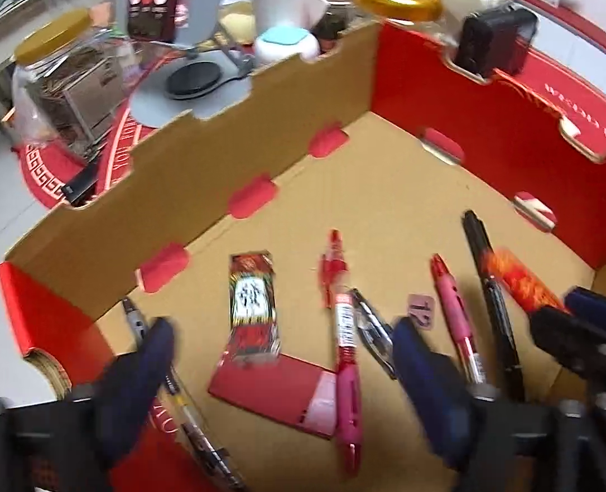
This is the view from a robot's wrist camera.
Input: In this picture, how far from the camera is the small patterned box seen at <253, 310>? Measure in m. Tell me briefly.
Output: I'd estimate 0.174 m.
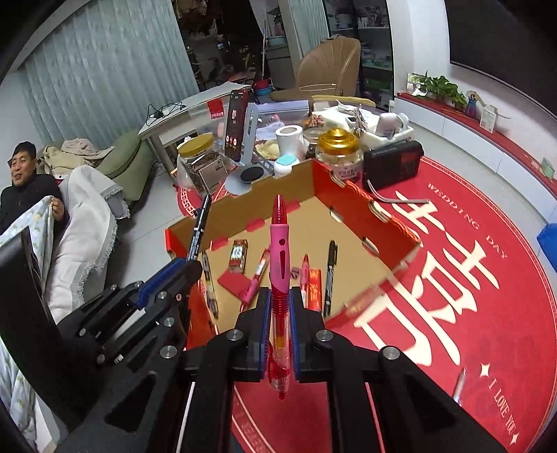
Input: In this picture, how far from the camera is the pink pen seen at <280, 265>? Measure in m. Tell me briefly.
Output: I'd estimate 0.120 m.
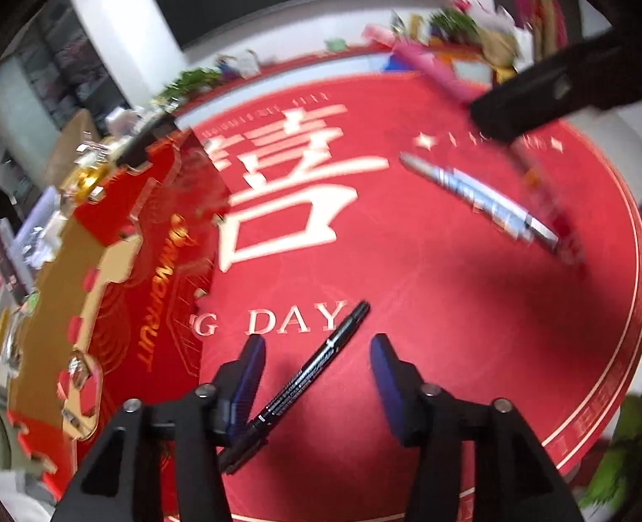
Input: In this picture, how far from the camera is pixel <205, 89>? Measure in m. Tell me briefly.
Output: I'd estimate 1.486 m.
